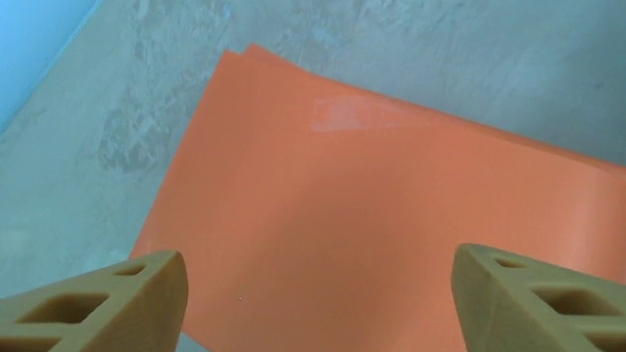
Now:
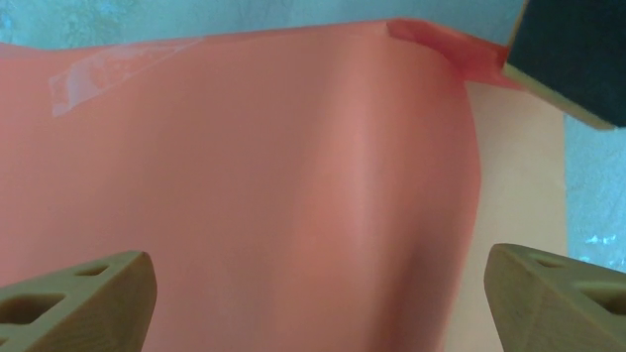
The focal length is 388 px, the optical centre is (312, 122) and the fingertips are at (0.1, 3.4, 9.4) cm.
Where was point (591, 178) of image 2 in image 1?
out of view
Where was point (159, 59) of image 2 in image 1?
[421, 125]
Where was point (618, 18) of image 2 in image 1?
out of view
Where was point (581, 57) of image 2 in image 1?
out of view
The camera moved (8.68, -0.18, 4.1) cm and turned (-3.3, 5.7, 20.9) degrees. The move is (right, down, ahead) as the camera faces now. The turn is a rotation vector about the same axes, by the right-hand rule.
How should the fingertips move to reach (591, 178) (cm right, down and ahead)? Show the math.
Match in image 1: out of view, so can't triangulate
Estimated depth ≈ 15.6 cm
Right of the camera ≈ 11.4 cm
Down from the camera ≈ 2.3 cm
Offset = (right, down, depth) - fingertips = (11.4, 2.3, 15.6) - (0.1, 3.4, 9.4) = (11.3, -1.1, 6.2) cm
Between the fingers? no
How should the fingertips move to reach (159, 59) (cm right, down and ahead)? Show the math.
Match in image 1: (421, 125)
Lens distortion: small
Corrected for the turn = (421, 125) rotated by (3.3, -5.7, -20.9) degrees = (372, 72)
Parallax in x = 372 - 159 = 213 px
Pixels from centre = 372 - 312 = 60 px
Depth = (focal length × move right - pixels from centre × move ahead) / parallax = (388 × 8.68 - 60 × 4.1) / 213 = (3367.84 - 246) / 213 = 3121.84 / 213 = 14.7 cm
Right of the camera = (x - centre x) × depth / focal length = (159 - 312) × 14.7 / 388 = -5.8 cm
Down from the camera = (y - centre y) × depth / focal length = (59 - 122) × 14.7 / 388 = -2.4 cm
Offset = (right, down, depth) - fingertips = (-5.8, -2.4, 14.7) - (0.1, 3.4, 9.4) = (-5.9, -5.8, 5.3) cm
Between the fingers? no
